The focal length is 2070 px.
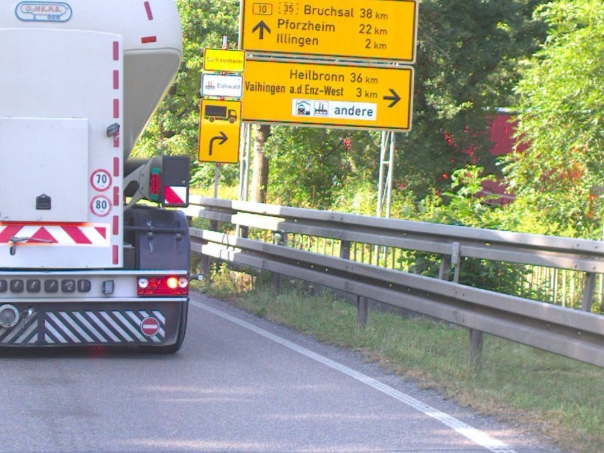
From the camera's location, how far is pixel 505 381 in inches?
603

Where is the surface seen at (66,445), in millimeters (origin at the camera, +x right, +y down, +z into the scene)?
(-1346, 1243, 11792)

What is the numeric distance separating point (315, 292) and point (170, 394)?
8879mm

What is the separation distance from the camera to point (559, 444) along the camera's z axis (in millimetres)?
12003

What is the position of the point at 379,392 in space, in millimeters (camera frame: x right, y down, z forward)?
(553, 1183, 14867)

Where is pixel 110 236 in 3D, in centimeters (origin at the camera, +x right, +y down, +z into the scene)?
(-155, 8, 1670)

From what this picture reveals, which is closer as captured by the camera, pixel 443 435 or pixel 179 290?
pixel 443 435

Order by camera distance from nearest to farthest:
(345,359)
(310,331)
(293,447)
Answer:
(293,447) < (345,359) < (310,331)

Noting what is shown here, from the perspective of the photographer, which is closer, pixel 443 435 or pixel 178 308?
pixel 443 435

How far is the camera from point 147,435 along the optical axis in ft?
40.3

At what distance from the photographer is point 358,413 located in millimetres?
13588

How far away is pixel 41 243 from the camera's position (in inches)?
652

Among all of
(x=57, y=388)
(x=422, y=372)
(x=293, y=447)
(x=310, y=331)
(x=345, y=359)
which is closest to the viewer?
(x=293, y=447)

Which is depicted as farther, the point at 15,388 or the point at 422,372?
the point at 422,372

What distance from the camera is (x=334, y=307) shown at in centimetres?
2197

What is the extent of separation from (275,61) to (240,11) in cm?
618

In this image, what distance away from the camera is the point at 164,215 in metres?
17.3

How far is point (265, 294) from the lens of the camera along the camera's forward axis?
24246 mm

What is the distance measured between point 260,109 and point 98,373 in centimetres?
1359

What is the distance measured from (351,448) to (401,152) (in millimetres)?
25513

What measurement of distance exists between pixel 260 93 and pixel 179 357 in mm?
12043

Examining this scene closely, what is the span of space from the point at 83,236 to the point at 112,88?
49.0 inches

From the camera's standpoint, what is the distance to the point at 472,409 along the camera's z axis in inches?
548
